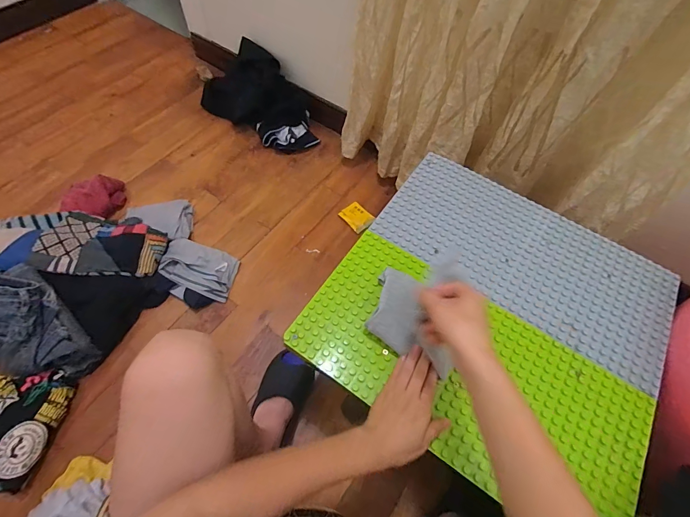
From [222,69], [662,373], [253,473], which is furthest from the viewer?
[222,69]

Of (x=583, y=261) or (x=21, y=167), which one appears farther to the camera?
(x=21, y=167)

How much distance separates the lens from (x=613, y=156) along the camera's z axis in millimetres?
683

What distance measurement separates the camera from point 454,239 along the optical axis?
66.6cm

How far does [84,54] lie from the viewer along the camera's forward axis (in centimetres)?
128.1

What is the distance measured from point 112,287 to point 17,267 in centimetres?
18.8

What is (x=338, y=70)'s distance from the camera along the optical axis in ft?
3.62

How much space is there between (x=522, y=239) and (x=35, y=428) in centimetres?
101.6

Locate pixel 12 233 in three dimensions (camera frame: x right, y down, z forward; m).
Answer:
(-0.764, -0.059, 0.789)

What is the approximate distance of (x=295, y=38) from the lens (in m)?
1.06

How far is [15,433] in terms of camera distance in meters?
0.69

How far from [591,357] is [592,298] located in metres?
0.10

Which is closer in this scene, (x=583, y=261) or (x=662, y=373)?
(x=662, y=373)

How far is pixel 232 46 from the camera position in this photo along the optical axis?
112.5 centimetres

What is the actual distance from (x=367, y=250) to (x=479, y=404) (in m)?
0.34

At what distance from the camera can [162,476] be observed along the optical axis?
380 millimetres

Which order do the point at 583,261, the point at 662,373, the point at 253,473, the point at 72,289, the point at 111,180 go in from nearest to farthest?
the point at 253,473 → the point at 662,373 → the point at 583,261 → the point at 72,289 → the point at 111,180

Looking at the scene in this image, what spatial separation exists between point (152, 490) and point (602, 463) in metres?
0.57

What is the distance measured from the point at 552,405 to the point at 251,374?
0.60 metres

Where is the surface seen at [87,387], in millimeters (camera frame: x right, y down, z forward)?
(-567, 282, 775)

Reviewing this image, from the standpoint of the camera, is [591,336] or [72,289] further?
[72,289]

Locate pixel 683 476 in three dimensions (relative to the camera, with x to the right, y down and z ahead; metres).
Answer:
(0.399, 0.256, 0.446)

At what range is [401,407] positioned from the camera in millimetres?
483
